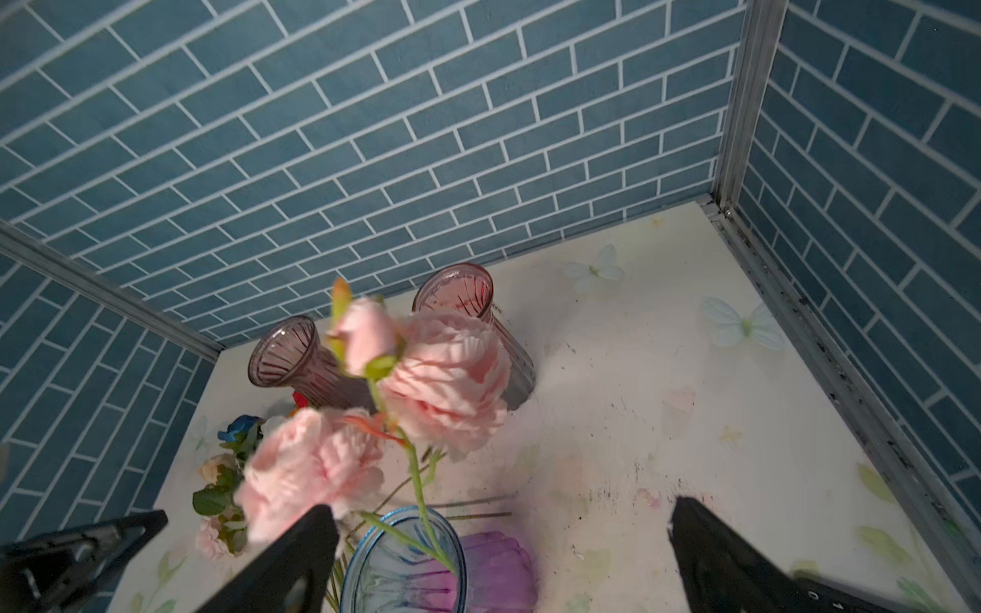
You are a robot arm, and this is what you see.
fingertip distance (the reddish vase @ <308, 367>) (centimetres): 41.6
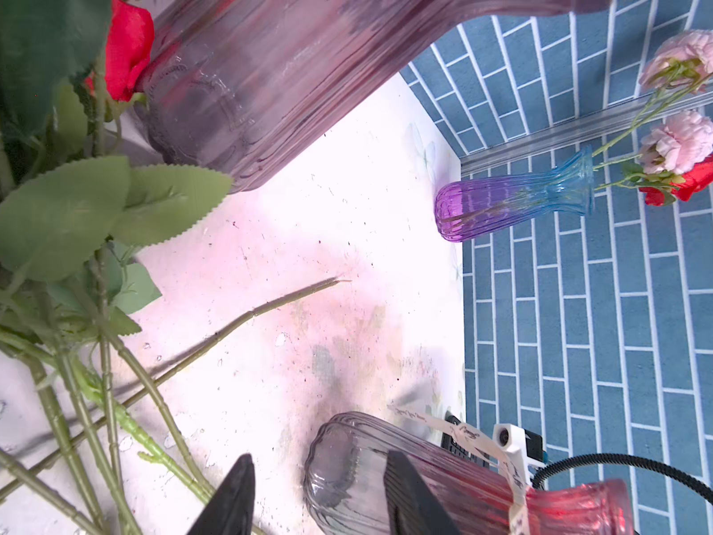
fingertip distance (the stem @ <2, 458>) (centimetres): 15.4
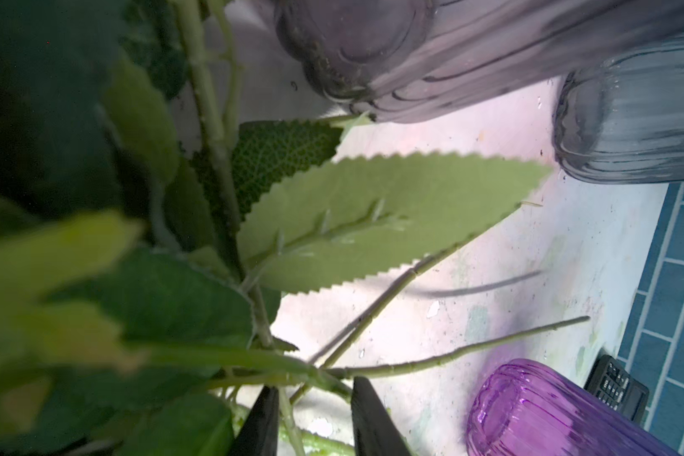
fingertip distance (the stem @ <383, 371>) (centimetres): 9.1
